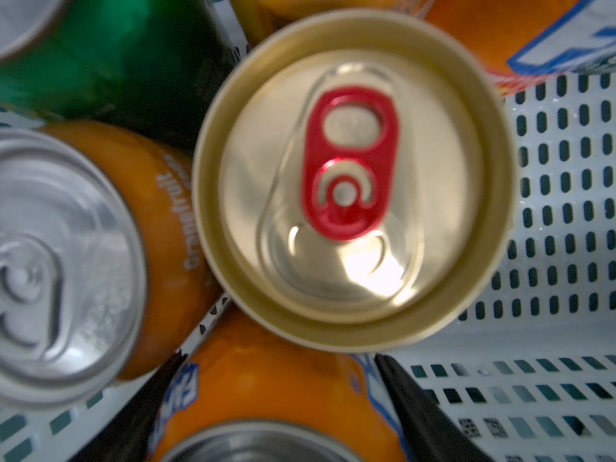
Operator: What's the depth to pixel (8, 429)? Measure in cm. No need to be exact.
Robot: about 8 centimeters
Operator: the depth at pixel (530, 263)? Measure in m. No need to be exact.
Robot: about 0.16 meters
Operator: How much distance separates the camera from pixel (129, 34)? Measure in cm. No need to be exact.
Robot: about 5 centimeters
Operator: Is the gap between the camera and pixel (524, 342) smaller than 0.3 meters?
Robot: yep
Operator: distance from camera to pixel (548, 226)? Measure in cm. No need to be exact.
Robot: about 15 centimeters
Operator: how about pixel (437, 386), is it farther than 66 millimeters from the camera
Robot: yep
